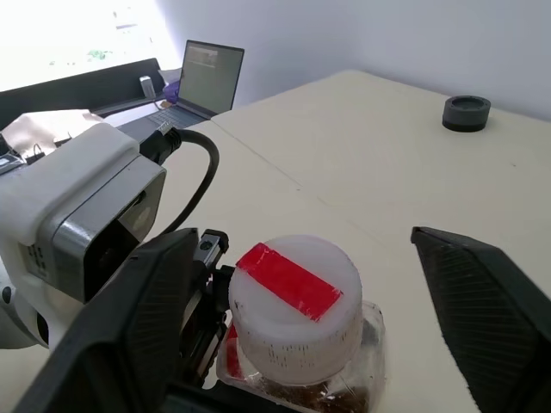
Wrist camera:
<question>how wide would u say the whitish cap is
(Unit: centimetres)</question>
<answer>3.8 cm.</answer>
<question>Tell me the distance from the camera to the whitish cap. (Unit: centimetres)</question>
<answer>9.6 cm.</answer>
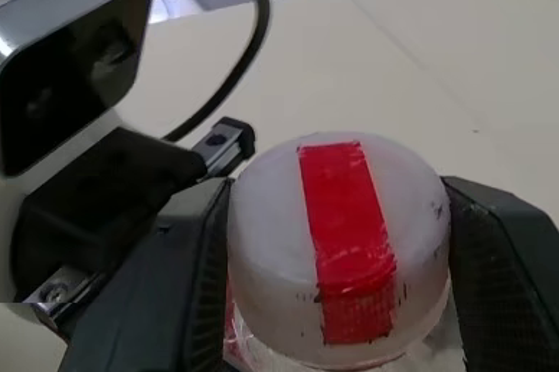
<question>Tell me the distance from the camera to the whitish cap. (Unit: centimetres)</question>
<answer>8.3 cm.</answer>
